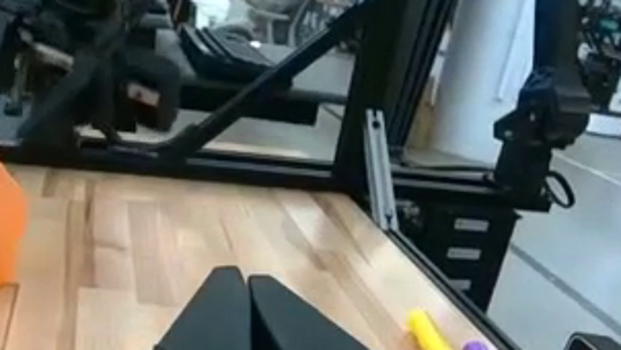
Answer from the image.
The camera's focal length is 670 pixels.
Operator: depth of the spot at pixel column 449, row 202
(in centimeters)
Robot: The depth is 85.5 centimeters.
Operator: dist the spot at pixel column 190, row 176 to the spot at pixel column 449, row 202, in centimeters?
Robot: 32.2 centimeters or so.
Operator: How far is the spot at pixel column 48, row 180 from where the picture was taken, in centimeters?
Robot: Approximately 64.9 centimeters.
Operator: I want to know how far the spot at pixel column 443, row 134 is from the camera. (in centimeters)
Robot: Depth: 395.6 centimeters.
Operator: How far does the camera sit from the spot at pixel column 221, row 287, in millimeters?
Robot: 96 millimeters from the camera.
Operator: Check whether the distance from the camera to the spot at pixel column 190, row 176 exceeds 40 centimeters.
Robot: Yes
